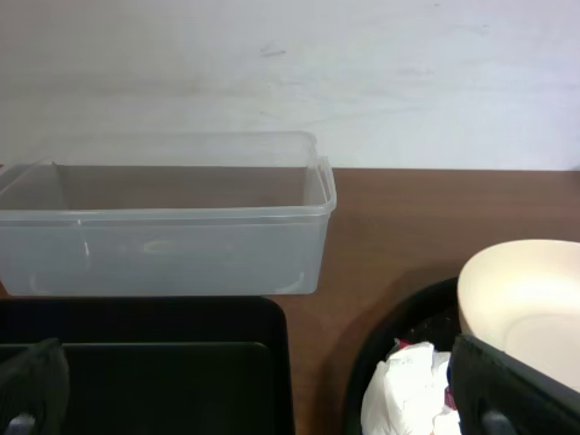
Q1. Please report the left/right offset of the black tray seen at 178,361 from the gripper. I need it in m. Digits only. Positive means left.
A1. +0.062

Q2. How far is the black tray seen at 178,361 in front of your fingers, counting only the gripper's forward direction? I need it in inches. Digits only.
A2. 5.8

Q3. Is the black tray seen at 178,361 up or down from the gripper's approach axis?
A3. down

